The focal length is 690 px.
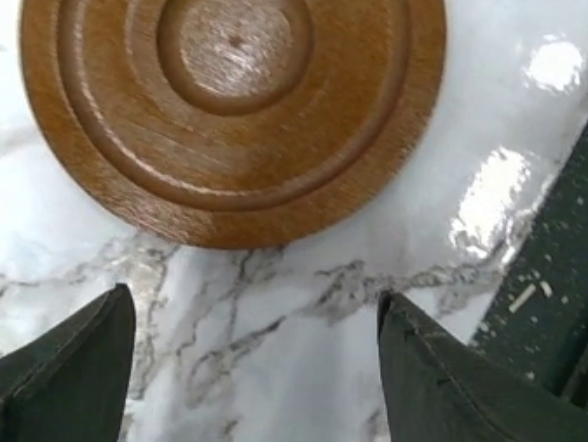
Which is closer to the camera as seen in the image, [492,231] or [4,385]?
[4,385]

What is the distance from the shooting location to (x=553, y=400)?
0.090 m

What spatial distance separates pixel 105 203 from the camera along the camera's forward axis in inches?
6.92

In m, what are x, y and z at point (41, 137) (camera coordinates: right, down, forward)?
(-0.069, -0.023, 0.186)

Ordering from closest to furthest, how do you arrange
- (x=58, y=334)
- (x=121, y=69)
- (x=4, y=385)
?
(x=4, y=385), (x=58, y=334), (x=121, y=69)

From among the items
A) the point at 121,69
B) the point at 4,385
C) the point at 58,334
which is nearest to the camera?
the point at 4,385

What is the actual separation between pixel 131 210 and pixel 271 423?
6.8 centimetres

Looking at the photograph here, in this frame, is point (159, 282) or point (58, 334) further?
point (159, 282)

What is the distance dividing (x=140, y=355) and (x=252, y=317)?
0.032m

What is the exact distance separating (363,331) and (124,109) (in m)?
0.086

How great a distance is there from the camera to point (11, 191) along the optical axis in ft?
0.609

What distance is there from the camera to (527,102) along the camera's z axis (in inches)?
7.35

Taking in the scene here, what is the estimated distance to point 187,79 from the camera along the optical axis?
0.586ft

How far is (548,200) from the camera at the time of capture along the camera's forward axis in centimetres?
19.4

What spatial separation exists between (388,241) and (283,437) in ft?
0.197

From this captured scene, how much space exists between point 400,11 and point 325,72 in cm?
2.5

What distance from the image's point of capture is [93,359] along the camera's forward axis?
0.115m

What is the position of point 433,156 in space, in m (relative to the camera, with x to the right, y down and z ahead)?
(0.038, -0.017, 0.186)

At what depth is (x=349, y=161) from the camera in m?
0.179

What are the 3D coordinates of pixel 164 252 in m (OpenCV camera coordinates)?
(-0.035, 0.009, 0.185)

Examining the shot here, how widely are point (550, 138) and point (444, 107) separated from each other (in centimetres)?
3.0

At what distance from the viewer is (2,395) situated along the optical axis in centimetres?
8.8
